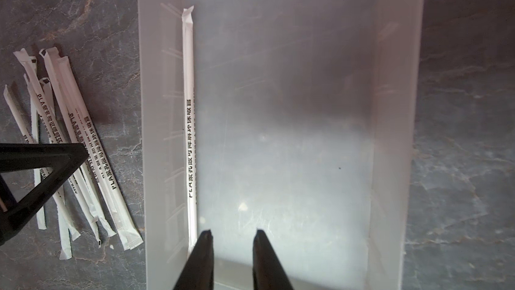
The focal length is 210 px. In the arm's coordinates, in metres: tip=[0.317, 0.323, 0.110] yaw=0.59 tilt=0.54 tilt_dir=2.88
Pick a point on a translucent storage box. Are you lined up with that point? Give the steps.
Translucent storage box: at (308, 19)
Going straight down, the gripper lands at: (270, 182)
Offset right in the image ≈ 0.027 m
Offset up in the image ≈ 0.126 m
Image right, in the arm's axes = (cos(yaw), sin(yaw)) = (cos(0.59), sin(0.59)) = (0.831, 0.556)
Image up, in the arm's axes = (-sin(yaw), cos(yaw)) = (-0.556, 0.831)
Move = offset right × image right + offset up × image up = 0.027 × (0.831, 0.556) + 0.126 × (-0.556, 0.831) = (-0.048, 0.120) m
New position = tip + move = (0.317, 0.323) + (-0.048, 0.120) = (0.269, 0.443) m
Distance to move = √((-0.048)² + 0.120²) = 0.129 m
Lined up (within 0.02 m)? 0.129 ≥ 0.02, so no
